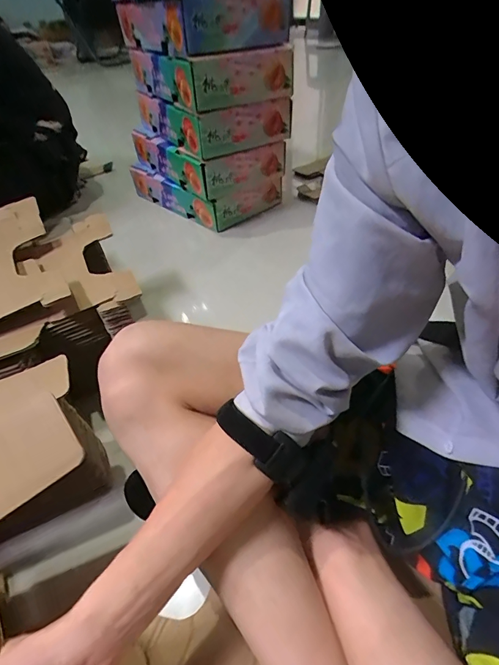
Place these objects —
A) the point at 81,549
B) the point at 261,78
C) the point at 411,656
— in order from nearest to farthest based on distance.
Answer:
the point at 411,656 < the point at 81,549 < the point at 261,78

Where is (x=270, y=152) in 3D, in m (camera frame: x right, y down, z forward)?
(0.054, -0.458, 1.005)

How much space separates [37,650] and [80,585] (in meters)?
0.181

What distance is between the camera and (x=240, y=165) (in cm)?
95.8

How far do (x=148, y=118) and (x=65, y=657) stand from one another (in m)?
1.230

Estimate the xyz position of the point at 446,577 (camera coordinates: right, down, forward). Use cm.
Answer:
(18.2, 22.6, 36.4)

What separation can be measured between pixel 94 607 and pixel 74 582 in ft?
0.628

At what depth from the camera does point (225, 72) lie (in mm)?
815

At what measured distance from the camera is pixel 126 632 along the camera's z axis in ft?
0.942

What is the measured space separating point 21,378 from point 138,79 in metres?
1.038

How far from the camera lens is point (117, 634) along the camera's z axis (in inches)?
11.17

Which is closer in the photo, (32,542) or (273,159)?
(32,542)

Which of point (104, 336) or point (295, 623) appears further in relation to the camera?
point (104, 336)

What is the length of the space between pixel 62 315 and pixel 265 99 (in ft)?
2.161

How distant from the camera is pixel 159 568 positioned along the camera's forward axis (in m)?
0.294

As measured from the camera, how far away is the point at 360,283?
0.907 feet

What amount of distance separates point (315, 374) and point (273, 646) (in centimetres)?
21.9

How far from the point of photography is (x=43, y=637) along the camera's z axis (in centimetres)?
27.2

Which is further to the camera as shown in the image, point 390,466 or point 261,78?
point 261,78

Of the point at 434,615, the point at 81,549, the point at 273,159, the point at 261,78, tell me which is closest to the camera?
the point at 434,615

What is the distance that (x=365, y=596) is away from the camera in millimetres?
329

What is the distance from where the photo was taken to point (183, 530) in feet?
0.985

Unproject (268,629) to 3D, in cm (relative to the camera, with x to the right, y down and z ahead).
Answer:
(1.5, 23.7, 31.5)
